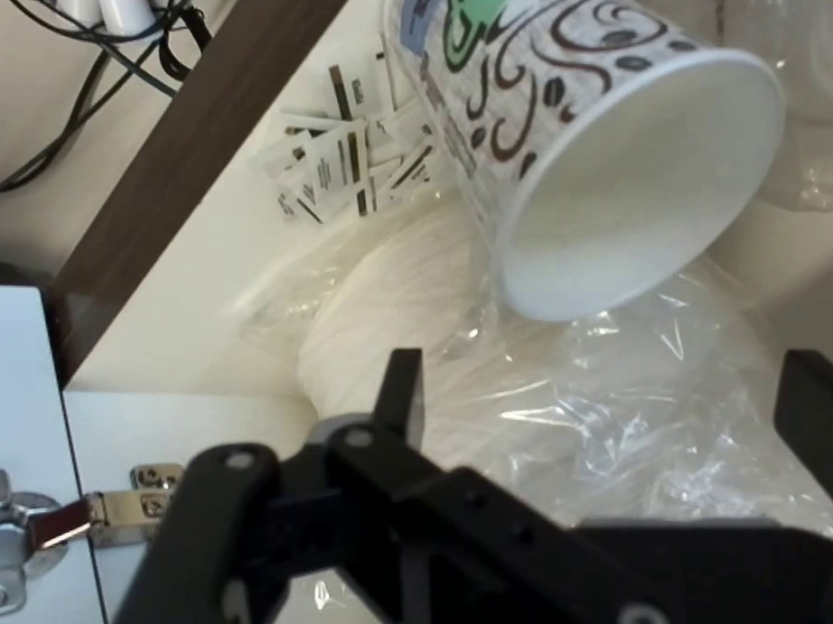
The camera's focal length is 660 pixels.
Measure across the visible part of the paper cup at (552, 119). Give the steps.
Physical size: about 6.9 cm
Endpoints: (456, 163), (713, 48)
Apparent size = sqrt((713 - 456)^2 + (163 - 48)^2) = 282 px
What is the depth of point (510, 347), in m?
0.254
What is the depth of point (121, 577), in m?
0.263
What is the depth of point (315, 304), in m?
0.323
